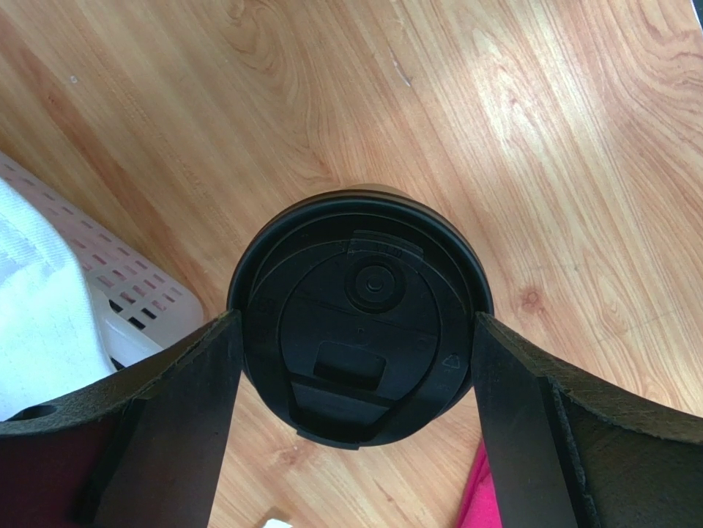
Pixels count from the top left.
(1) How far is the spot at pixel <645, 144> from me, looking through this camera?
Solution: ~216 millimetres
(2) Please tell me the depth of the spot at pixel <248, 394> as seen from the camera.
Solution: ~282 millimetres
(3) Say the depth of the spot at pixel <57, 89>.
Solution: ~230 millimetres
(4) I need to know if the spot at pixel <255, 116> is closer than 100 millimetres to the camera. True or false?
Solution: False
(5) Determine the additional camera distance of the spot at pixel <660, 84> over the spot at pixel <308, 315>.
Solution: ~62 millimetres
